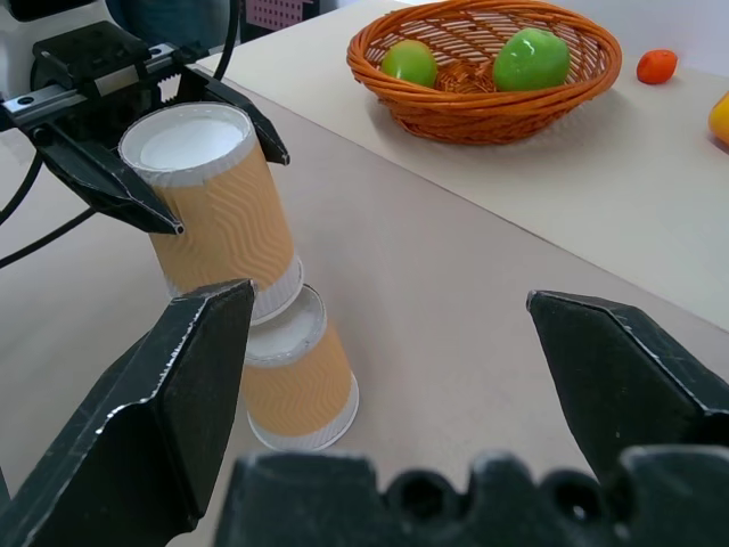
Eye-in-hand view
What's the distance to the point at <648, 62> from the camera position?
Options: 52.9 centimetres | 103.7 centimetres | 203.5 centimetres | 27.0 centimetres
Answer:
52.9 centimetres
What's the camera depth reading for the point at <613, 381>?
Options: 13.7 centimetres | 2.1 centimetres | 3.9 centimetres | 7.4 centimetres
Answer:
7.4 centimetres
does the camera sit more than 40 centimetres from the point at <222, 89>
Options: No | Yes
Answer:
No
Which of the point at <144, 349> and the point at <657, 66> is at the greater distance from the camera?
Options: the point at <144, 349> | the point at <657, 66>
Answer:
the point at <657, 66>
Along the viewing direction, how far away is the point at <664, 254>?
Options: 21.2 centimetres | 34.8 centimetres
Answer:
34.8 centimetres
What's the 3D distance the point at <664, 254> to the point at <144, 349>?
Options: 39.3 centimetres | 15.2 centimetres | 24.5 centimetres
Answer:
39.3 centimetres
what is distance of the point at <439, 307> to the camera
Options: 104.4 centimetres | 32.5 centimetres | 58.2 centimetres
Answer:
32.5 centimetres
